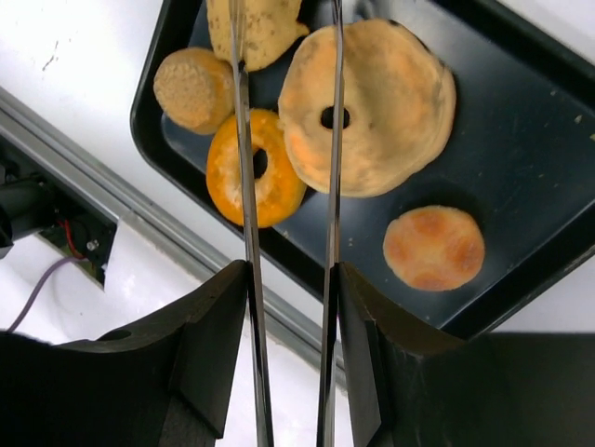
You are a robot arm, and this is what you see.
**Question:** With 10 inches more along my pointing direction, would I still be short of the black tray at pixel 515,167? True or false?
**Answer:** False.

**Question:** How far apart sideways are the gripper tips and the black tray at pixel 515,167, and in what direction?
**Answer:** Right by 5.7 inches.

